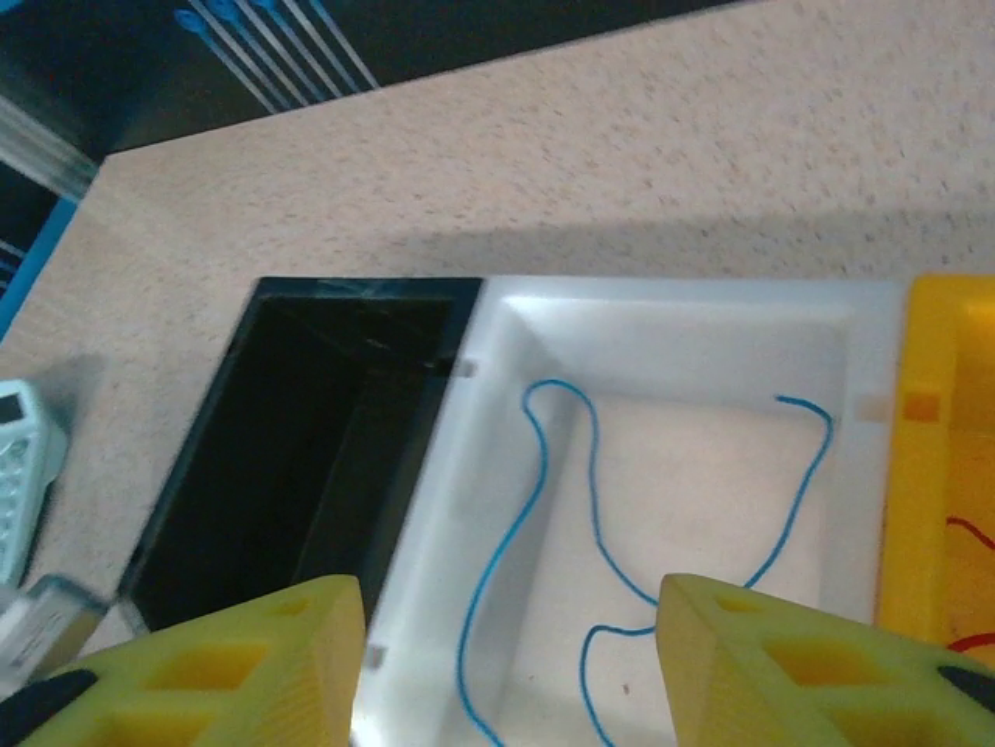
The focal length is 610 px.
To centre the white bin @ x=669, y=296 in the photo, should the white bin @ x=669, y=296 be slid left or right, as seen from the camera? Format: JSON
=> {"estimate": "left"}
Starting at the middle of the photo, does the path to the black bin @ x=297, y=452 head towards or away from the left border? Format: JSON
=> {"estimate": "towards"}
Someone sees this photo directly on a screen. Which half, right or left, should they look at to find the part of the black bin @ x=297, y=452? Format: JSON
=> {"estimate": "left"}
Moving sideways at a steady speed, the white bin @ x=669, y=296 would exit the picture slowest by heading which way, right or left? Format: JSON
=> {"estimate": "left"}
